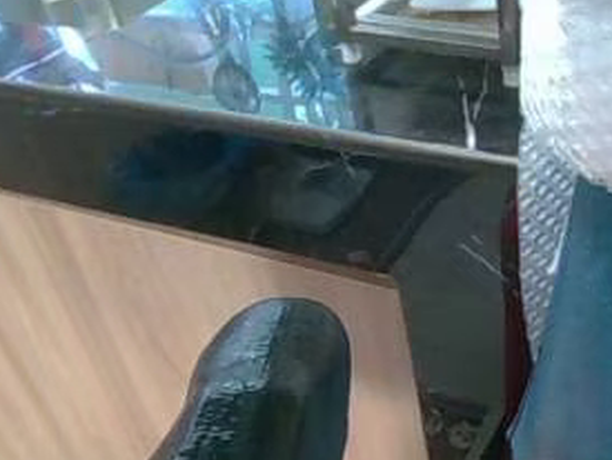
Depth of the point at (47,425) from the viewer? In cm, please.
106.1
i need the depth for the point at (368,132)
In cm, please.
49.9
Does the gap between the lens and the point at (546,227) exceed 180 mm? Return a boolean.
True
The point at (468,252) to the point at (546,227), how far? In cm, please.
10.9
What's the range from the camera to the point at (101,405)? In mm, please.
951
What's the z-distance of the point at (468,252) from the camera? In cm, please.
50.3
